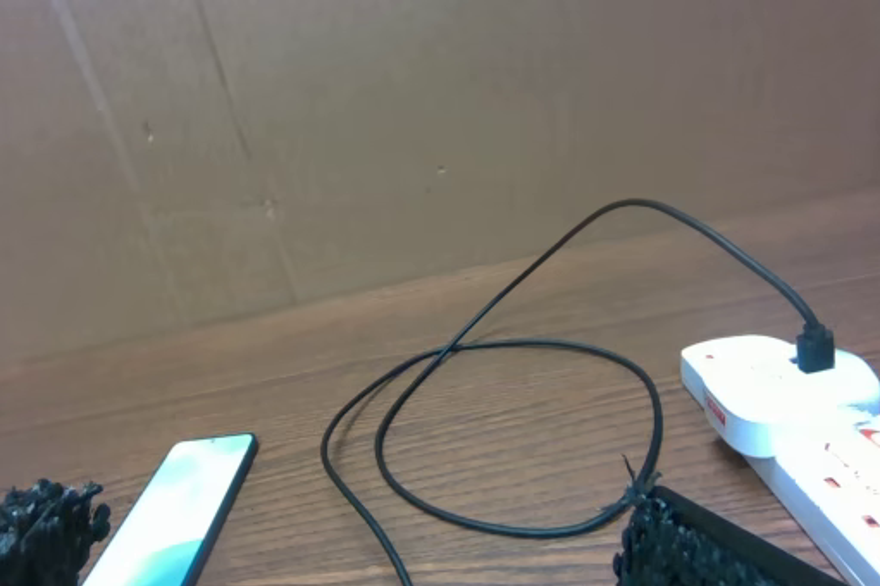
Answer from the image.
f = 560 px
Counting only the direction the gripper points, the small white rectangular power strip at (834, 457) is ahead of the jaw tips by 5.5 in.
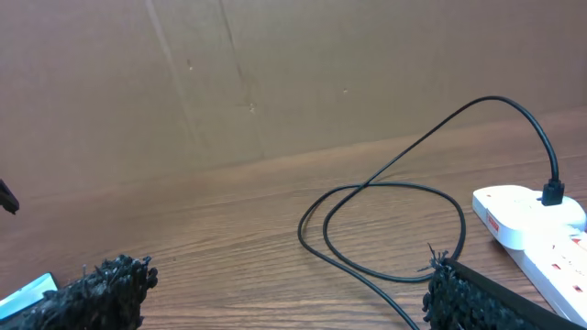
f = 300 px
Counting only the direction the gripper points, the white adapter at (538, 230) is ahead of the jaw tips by 5.4 in.
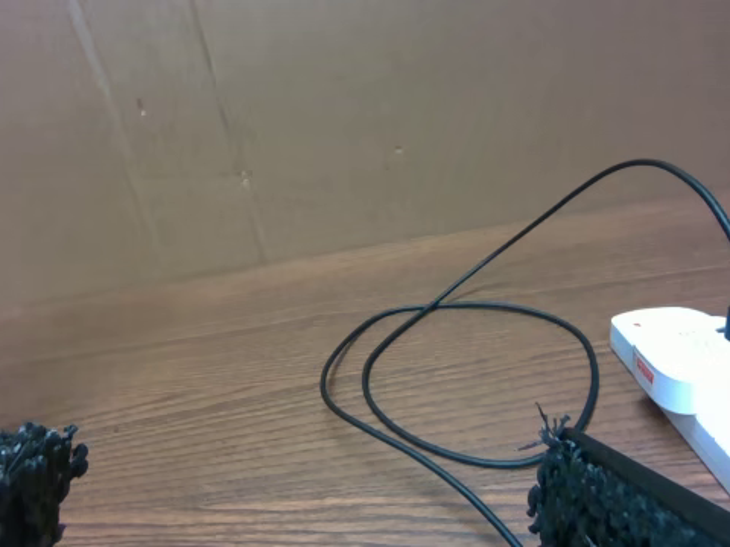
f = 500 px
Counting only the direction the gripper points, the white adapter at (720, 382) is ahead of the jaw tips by 5.4 in.
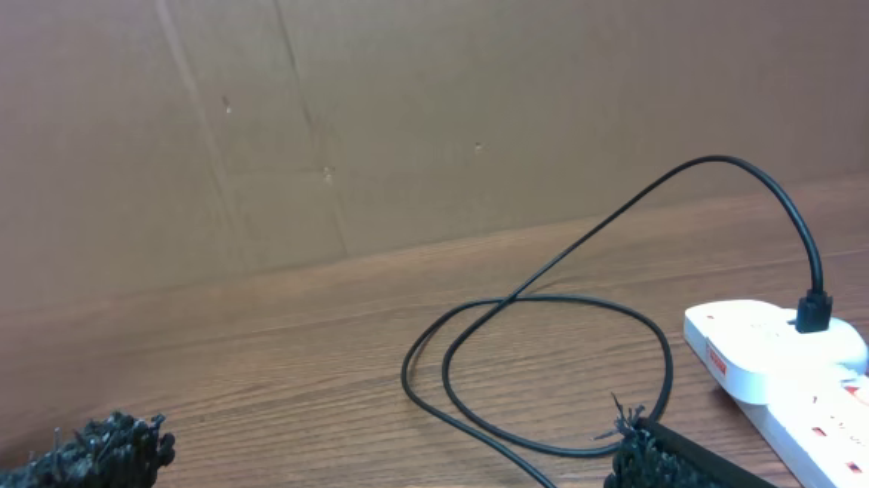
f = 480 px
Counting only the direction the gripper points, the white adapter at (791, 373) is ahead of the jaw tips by 5.4 in.
